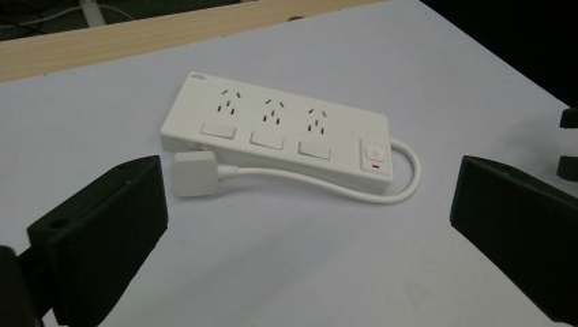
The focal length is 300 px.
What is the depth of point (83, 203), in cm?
6.5
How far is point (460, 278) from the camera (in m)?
0.252
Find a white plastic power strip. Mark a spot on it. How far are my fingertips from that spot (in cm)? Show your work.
Where the fingertips would meet: pixel (315, 168), depth ~ 11.2 cm
White plastic power strip: pixel (267, 128), depth ~ 27.7 cm
Forward = object depth - fingertip depth = 27.7 - 11.2 = 16.5 cm
Right of the fingertips ~ -3.0 cm
Down from the fingertips ~ -3.5 cm
Straight-line distance = sqrt(forward**2 + right**2 + down**2) = sqrt(16.5**2 + (-3.0)**2 + (-3.5)**2) = 17.1 cm
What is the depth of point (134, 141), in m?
0.273
